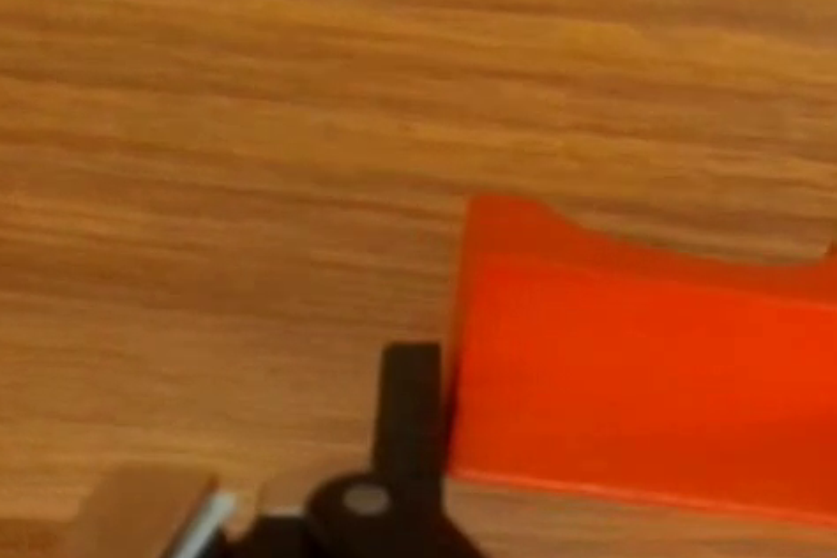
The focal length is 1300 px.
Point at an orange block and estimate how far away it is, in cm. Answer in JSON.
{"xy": [671, 378], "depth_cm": 15.1}
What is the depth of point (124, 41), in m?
0.217
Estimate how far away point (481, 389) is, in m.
0.150
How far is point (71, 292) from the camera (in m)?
0.232
